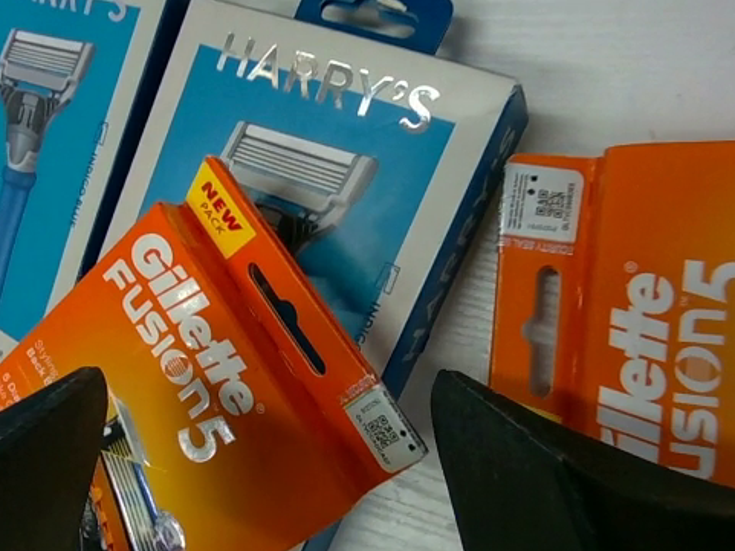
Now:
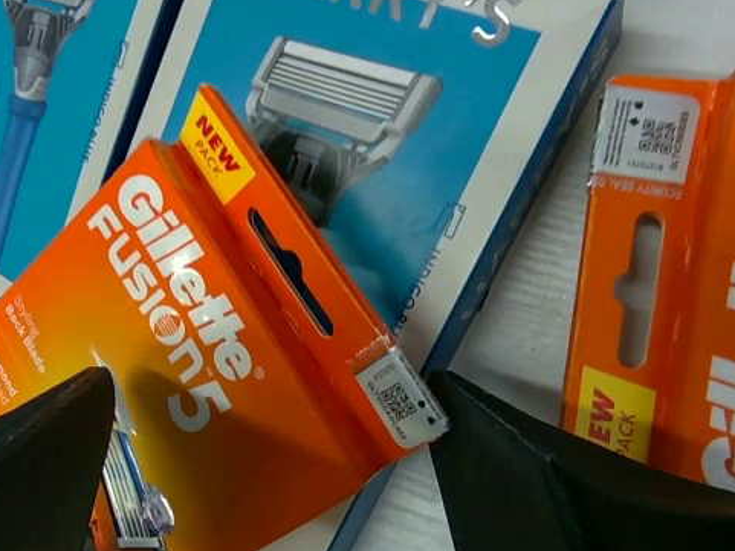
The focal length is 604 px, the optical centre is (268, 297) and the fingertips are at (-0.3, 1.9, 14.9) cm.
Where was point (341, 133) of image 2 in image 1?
[296, 204]
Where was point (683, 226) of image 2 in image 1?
[576, 277]
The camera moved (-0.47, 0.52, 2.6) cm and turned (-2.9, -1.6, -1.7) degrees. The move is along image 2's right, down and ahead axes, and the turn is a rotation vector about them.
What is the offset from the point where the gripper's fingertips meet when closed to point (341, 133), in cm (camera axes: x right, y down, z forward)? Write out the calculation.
Same point in image 1: (296, 204)
Lens distortion: small
Without the rotation = (296, 204) rotated by (2.9, 1.6, 1.7) degrees = (316, 173)
Parallax in y = 173 - 133 = 40 px
Pixels from centre = 173 - 297 = -124 px
Depth = (focal length * move down - pixels from centre * move ahead) / parallax = (604 * 0.52 - (-124) * 2.6) / 40 = (314.08 - (-322.4)) / 40 = 636.48 / 40 = 15.9 cm
Right of the camera = (x - centre x) * depth / focal length = (341 - 268) * 15.9 / 604 = 1.9 cm
Down from the camera = (y - centre y) * depth / focal length = (133 - 297) * 15.9 / 604 = -4.3 cm
Offset = (right, down, depth) - fingertips = (1.9, -4.3, 15.9) - (-0.3, 1.9, 14.9) = (2.2, -6.2, 1.0) cm
Between the fingers? no
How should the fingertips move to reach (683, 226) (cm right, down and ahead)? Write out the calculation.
Same point in image 1: (576, 277)
Lens distortion: small
Without the rotation = (576, 277) rotated by (2.9, 1.6, 1.7) degrees = (599, 255)
Parallax in x = 599 - 683 = -84 px
Pixels from centre = 599 - 268 = 331 px
Depth = (focal length * move right - pixels from centre * move ahead) / parallax = (604 * (-0.47) - 331 * 2.6) / (-84) = (-283.88 - 860.6) / (-84) = -1144.48 / (-84) = 13.6 cm
Right of the camera: about 9.5 cm
Down from the camera: about -1.6 cm
Offset = (right, down, depth) - fingertips = (9.5, -1.6, 13.6) - (-0.3, 1.9, 14.9) = (9.8, -3.5, -1.3) cm
Between the fingers? no
